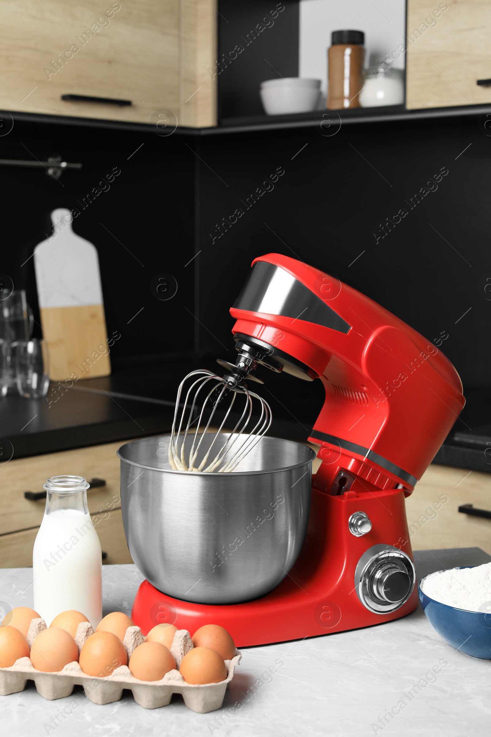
Input: How far away does the spice jar with brown lid at (345,69) sit from the point where this was shot in metres?
Output: 2.46 m.
Input: From this vantage point, how far off is the stainless steel mixing bowl at (216,520) in metres?
Output: 1.26 m.
Input: Which is farther from the spot the photo was taken from, the white ceramic bowl on shelf at (289,95) or the red stand mixer?
Output: The white ceramic bowl on shelf.
Input: In this picture, how far from the camera is the glass milk bottle in metres?
Output: 1.30 m.
Input: Depth order question: does the spot at pixel (163,329) come after the spot at pixel (1,329) going away from the camera? Write 1 for yes and 0 for no.
Output: 1
Input: Please verify whether the lens is less than 4.9 m from the spot at pixel (93,239). Write 1 for yes and 0 for no.
Output: 1
